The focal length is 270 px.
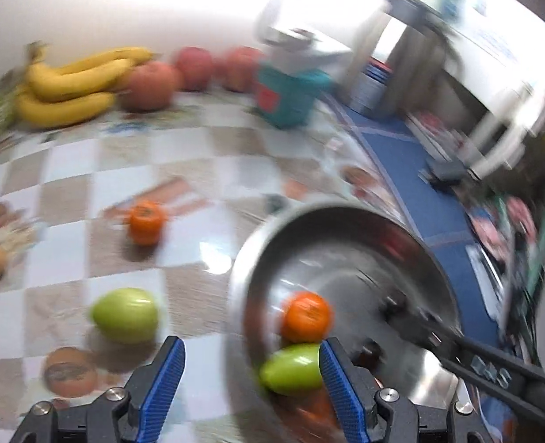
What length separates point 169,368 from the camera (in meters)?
0.09

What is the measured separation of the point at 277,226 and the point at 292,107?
0.20 meters

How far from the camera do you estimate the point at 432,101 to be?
609mm

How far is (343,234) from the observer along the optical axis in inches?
10.57

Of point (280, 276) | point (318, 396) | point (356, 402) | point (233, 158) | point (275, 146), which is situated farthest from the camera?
point (275, 146)

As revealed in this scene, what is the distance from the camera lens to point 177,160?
28.1cm

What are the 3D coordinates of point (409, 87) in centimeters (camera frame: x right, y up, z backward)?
(32.1, 32.6, -52.3)

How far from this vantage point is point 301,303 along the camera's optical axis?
19.0cm

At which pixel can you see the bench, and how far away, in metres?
[200,241], 0.232 metres

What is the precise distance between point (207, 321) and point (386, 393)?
15.5 centimetres

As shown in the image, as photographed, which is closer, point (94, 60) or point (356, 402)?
point (356, 402)

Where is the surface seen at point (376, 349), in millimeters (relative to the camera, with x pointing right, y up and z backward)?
(88, -101, -194)

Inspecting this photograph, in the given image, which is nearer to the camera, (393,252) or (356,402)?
(356,402)

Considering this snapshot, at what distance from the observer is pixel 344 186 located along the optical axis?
327mm

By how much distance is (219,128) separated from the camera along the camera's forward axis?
33.2 centimetres

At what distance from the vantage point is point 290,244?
24.3 centimetres

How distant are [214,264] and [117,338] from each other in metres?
0.10

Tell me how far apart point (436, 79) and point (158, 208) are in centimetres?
74.0

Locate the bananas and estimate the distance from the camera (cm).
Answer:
(77, 86), 25.7 cm
